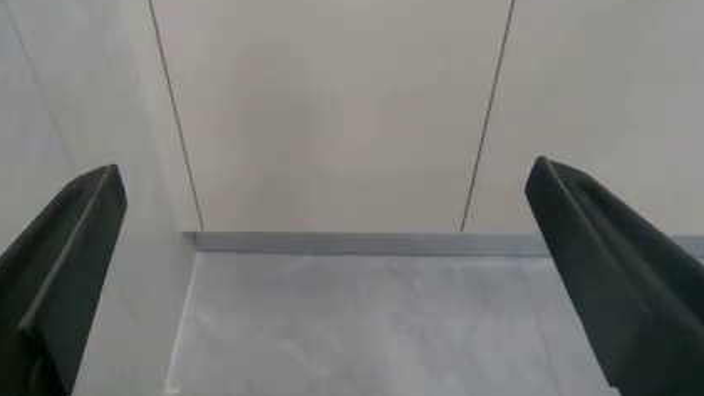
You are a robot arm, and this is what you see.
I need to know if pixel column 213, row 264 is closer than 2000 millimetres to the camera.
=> Yes.
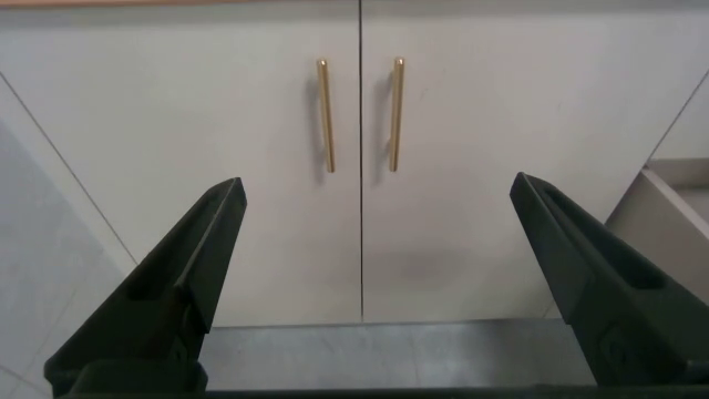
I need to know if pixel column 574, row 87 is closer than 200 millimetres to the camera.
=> No.
